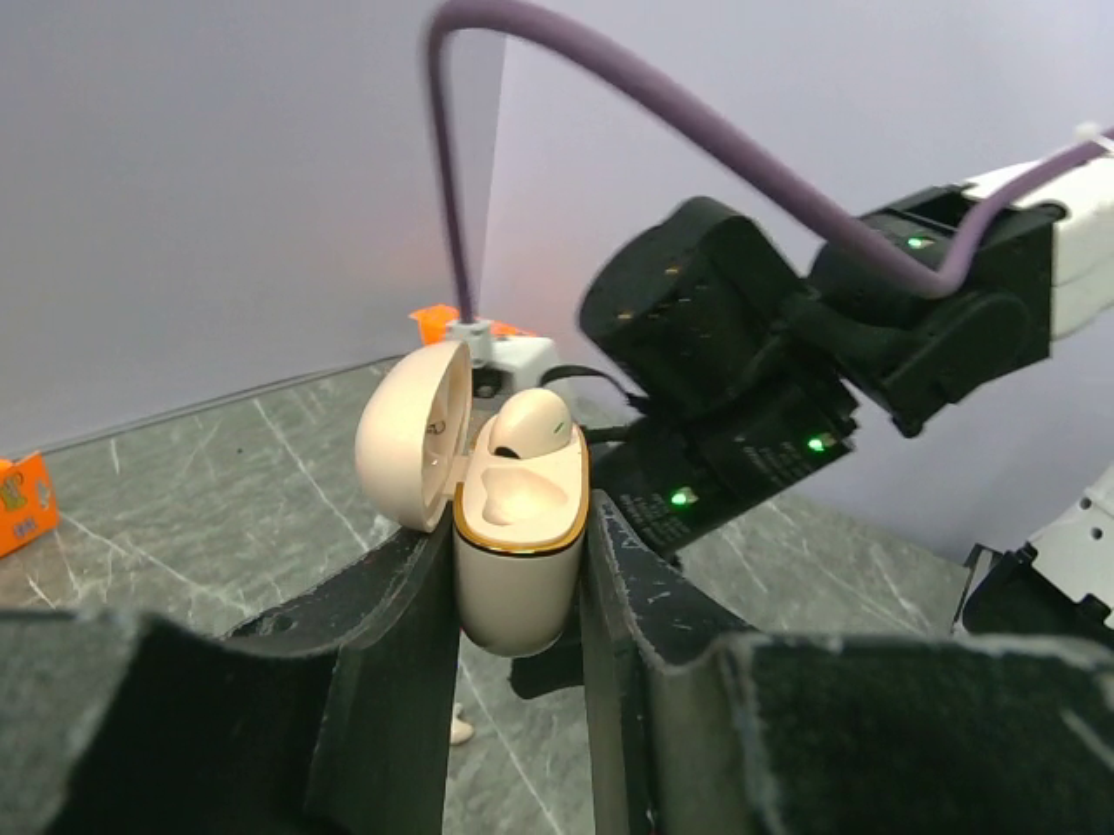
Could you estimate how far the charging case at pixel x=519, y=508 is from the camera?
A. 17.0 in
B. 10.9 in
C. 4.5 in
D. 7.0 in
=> C
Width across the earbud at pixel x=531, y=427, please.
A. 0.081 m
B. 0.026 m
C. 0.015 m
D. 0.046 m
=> C
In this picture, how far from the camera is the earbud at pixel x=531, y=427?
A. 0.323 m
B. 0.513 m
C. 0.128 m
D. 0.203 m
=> C
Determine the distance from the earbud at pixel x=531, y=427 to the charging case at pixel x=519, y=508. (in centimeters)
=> 2.0 cm.
